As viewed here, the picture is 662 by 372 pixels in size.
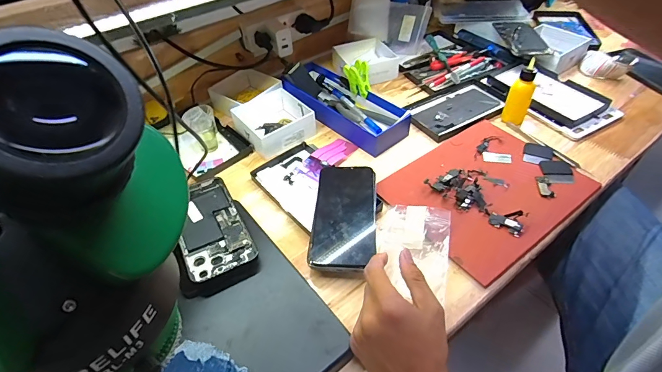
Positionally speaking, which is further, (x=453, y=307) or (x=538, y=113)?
(x=538, y=113)

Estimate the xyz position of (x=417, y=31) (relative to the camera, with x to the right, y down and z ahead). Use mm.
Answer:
(178, -318, 746)

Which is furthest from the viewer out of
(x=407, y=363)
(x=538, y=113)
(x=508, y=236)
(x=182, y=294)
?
(x=538, y=113)

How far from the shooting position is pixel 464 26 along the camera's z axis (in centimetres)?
78.0

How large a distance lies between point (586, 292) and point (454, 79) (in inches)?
15.79

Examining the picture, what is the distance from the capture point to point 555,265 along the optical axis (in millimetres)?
589

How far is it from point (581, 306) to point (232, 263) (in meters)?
0.50

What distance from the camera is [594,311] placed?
51.8 centimetres

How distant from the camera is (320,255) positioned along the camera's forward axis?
1.375ft

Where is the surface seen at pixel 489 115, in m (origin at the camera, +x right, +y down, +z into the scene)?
(0.263, -0.118, 0.600)

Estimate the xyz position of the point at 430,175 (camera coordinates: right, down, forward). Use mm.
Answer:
(140, -14, 511)

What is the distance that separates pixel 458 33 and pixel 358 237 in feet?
1.92

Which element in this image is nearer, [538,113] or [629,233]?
[629,233]

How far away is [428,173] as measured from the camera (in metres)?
0.51

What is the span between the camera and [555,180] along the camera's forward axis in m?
0.49

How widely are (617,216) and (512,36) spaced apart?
0.36 meters

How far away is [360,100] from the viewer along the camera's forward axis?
2.098 ft

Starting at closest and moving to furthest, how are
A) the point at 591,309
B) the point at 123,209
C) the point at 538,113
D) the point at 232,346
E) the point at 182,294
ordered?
the point at 123,209 → the point at 232,346 → the point at 182,294 → the point at 591,309 → the point at 538,113

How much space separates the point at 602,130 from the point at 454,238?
0.34 metres

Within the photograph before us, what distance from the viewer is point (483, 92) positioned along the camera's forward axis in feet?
2.16

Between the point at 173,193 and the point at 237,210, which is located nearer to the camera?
the point at 173,193

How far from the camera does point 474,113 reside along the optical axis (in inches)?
24.17

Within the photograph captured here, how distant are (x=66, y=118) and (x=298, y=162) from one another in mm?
486
